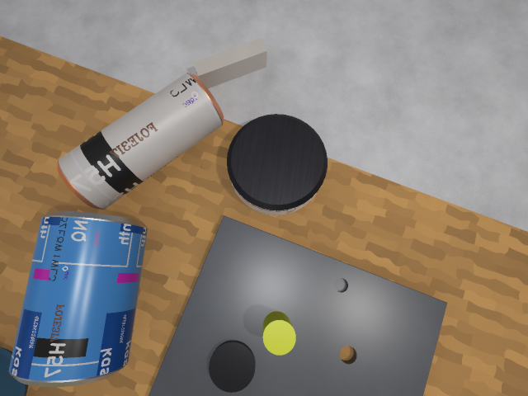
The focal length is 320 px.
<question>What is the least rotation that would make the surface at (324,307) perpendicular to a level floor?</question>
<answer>90°.</answer>
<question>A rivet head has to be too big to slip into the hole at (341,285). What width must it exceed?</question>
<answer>12 mm.</answer>
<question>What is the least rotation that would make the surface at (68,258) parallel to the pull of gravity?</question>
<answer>84°.</answer>
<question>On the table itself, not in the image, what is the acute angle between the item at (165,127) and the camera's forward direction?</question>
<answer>51°.</answer>
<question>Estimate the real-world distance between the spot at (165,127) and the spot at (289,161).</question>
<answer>103 mm.</answer>
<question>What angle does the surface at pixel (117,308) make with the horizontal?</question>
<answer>63°.</answer>
